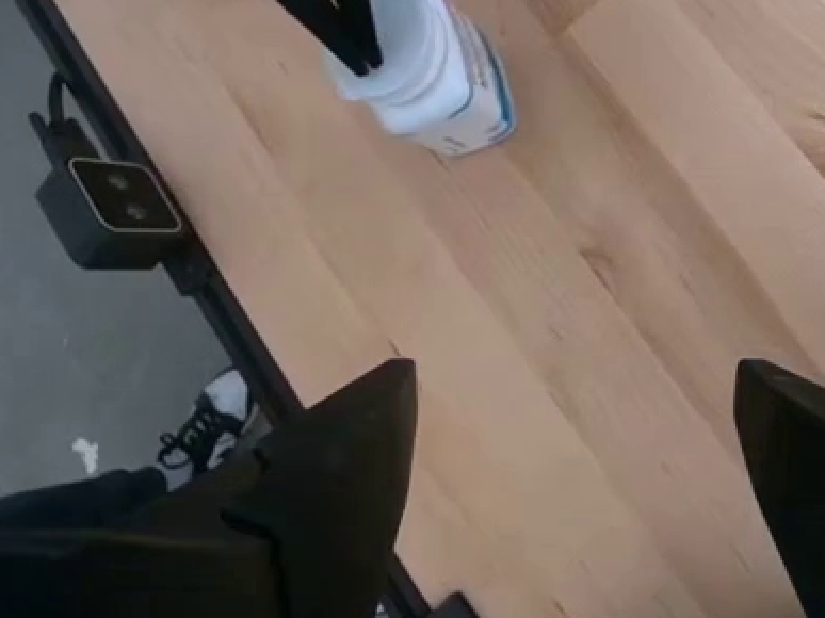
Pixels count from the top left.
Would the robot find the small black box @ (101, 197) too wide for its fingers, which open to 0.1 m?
Nope.
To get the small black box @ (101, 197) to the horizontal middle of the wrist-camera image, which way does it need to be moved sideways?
Right.
